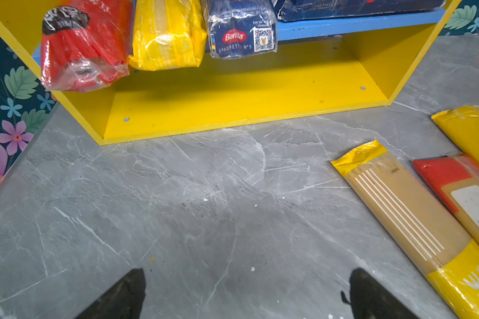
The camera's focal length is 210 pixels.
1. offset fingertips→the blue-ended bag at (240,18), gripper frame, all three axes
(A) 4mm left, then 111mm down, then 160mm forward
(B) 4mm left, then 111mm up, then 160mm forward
(B)
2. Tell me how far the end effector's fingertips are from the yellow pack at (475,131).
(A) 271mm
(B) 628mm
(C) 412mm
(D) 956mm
(C)
